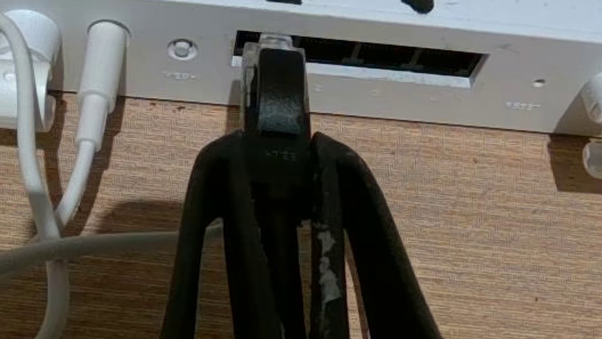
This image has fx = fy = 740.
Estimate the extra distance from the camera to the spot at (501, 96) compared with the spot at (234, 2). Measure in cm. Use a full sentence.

The range offset of the spot at (501, 96) beyond the spot at (234, 2) is 2.7 cm.

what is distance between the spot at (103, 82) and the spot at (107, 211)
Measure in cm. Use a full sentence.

The spot at (107, 211) lies at a distance from the spot at (103, 82) of about 2.9 cm.

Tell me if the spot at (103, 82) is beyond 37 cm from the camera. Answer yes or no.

no

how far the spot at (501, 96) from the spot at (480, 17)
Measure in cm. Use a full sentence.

In the real scene, the spot at (501, 96) and the spot at (480, 17) are separated by 2.5 cm, point to point.

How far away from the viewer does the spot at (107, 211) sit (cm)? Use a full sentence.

The distance from the camera to the spot at (107, 211) is 15.8 cm.

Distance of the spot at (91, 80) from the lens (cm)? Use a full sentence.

In camera coordinates, the spot at (91, 80) has a depth of 14.9 cm.

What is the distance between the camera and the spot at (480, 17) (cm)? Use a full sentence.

The range from the camera to the spot at (480, 17) is 16.2 cm.

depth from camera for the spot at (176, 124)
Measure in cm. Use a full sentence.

Relative to the camera, the spot at (176, 124) sits at a depth of 17.5 cm.

